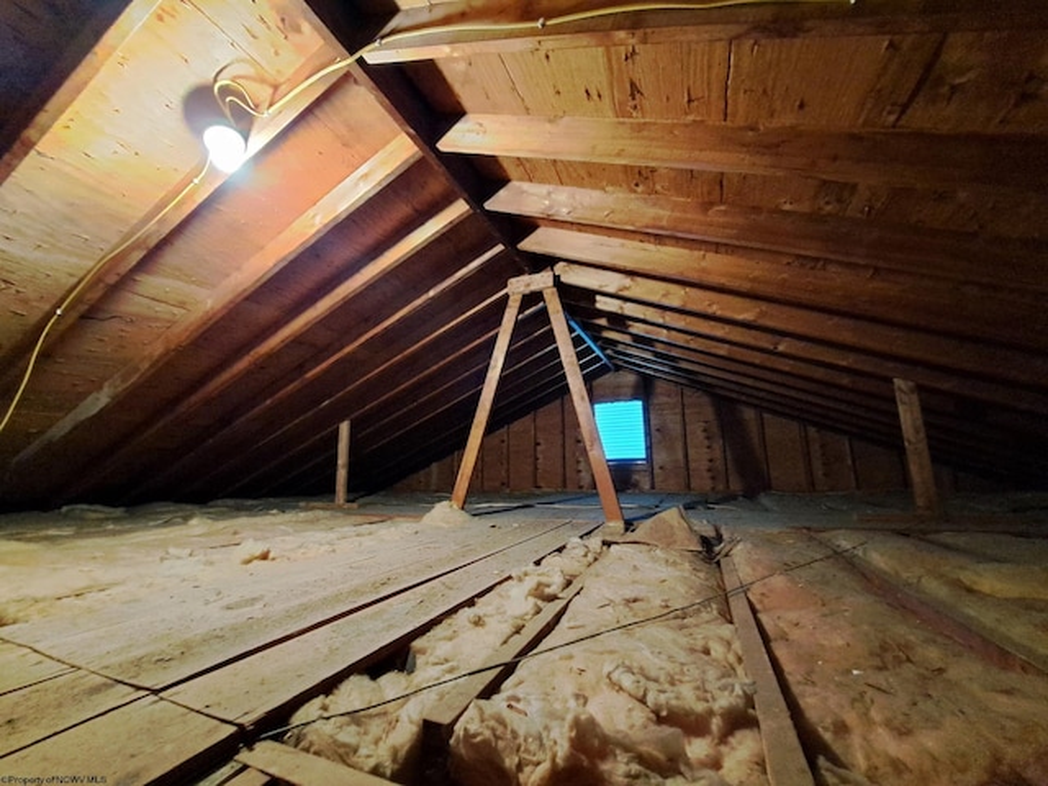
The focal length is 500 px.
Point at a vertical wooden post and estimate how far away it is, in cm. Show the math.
Position in the image: (583, 410)
Opposite edges: (549, 287), (616, 523)
Span in pixels = √((616 - 549)² + (523 - 287)²) = 245 px
Actual span ≈ 153.8 cm
Distance = focal length · actual span / span in pixels = 500 · 153.8 / 245 = 313.9 cm
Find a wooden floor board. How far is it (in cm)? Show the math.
Position in the image: (351, 641)
Opposite edges: (187, 706), (596, 523)
Span in pixels = √((596 - 187)² + (706 - 523)²) = 448 px
Actual span ≈ 127.6 cm
Distance = focal length · actual span / span in pixels = 500 · 127.6 / 448 = 142.4 cm
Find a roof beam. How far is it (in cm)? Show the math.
Position in the image: (814, 285)
Opposite edges: (524, 241), (1045, 325)
Span in pixels = √((1045 - 524)² + (325 - 241)²) = 528 px
Actual span ≈ 256.8 cm
Distance = focal length · actual span / span in pixels = 500 · 256.8 / 528 = 243.2 cm
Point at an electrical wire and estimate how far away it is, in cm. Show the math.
Position in the image: (564, 644)
Opposite edges: (259, 737), (863, 541)
Span in pixels = √((863 - 259)² + (737 - 541)²) = 635 px
Actual span ≈ 181.5 cm
Distance = focal length · actual span / span in pixels = 500 · 181.5 / 635 = 142.9 cm
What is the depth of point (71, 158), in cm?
197.6
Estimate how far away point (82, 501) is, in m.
4.286
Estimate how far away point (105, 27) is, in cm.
166.3
